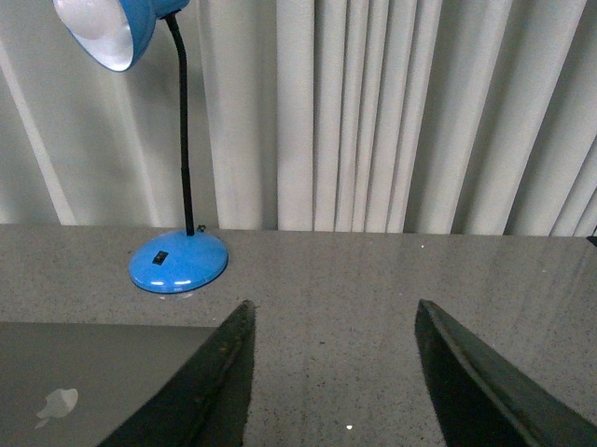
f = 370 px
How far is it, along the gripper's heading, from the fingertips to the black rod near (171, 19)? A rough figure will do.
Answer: The black rod near (171, 19) is 0.40m ahead.
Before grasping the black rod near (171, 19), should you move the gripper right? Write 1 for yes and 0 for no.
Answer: 0
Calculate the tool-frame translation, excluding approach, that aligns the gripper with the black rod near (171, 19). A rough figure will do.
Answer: The gripper should go 0.15m left and 0.07m up.
